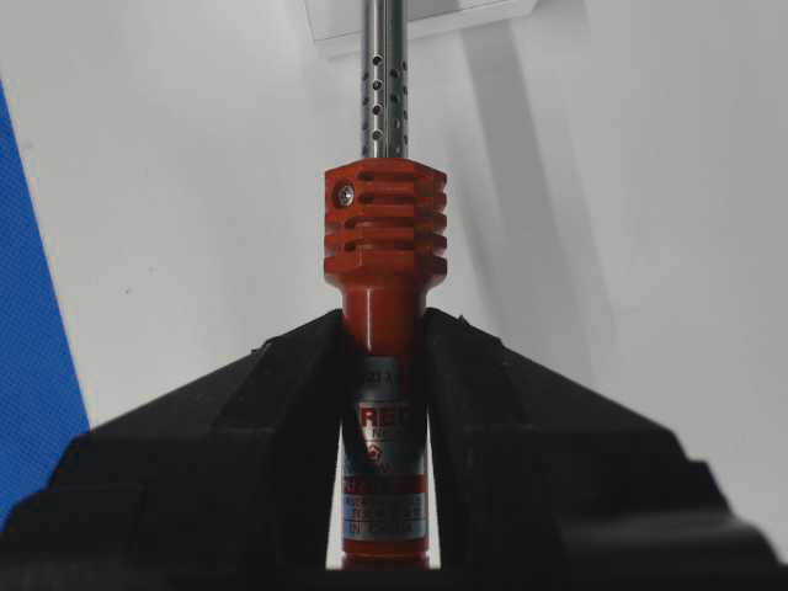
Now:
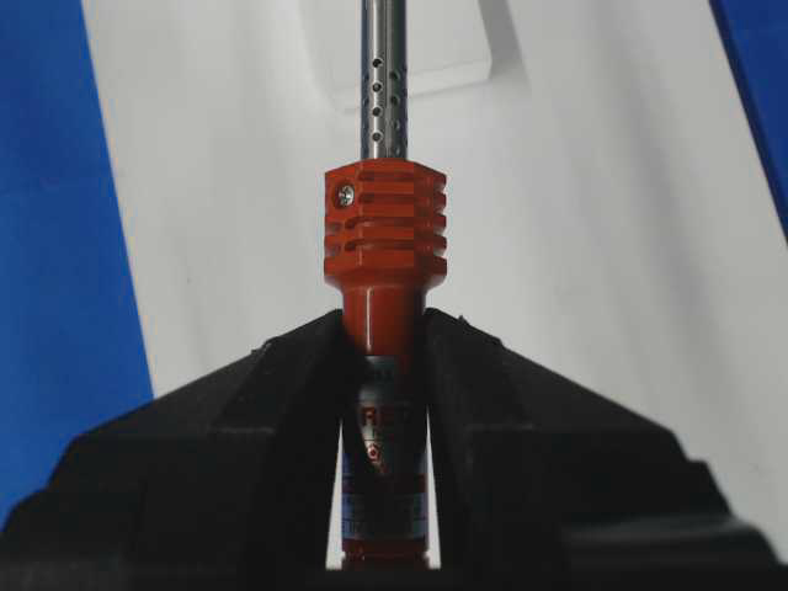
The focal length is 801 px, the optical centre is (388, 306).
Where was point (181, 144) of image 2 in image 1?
[105, 101]
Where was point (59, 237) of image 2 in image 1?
out of view
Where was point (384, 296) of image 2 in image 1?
moved
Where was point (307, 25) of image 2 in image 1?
out of view
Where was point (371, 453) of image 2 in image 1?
moved
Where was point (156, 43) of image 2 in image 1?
out of view
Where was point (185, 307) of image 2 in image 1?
[125, 323]
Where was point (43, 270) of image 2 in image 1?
out of view
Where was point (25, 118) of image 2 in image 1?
out of view
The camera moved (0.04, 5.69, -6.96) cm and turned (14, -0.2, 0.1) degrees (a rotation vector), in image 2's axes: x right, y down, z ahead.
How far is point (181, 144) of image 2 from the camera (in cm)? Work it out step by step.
Same point in image 1: (105, 101)
Lens distortion: small
Without the rotation = (105, 101) rotated by (-14, 0.2, -0.1) degrees = (117, 302)
Disparity in y = 302 - 144 = 158 px
Pixels from centre = 302 - 306 = -4 px
Depth = (focal length * move down - pixels from centre * move ahead) / disparity = (801 * 5.69 - (-4) * (-6.96)) / 158 = (4557.69 - 27.84) / 158 = 4529.85 / 158 = 28.7 cm
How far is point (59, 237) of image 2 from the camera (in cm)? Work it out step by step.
Same point in image 1: out of view, so can't triangulate
Depth by eye ~ 29.3 cm
